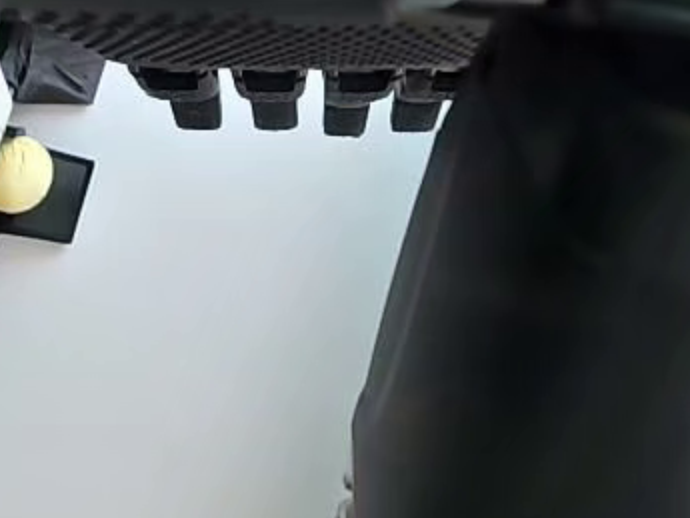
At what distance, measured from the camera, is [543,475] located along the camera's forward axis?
0.056 metres

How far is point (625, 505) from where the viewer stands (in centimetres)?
5.5

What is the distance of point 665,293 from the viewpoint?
50 mm

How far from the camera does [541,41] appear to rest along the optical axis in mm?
51

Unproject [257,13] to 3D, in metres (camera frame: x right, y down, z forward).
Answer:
(-0.008, -0.023, 0.054)

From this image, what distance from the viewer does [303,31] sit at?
65mm

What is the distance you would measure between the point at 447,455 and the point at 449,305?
1.5cm

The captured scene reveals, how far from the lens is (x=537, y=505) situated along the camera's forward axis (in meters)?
0.057

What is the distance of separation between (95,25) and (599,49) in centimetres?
5.0

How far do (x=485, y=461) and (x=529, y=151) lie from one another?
2.9cm

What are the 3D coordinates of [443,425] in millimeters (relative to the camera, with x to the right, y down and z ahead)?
(9, 16, 59)

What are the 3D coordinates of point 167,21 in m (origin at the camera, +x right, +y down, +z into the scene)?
(-0.019, -0.025, 0.060)

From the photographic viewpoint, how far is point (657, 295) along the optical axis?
5.0cm

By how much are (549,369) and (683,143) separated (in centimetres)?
2.1

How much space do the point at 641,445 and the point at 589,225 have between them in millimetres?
20

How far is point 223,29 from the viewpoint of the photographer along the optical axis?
0.065 meters

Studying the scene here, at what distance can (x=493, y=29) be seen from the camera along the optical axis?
2.15 inches
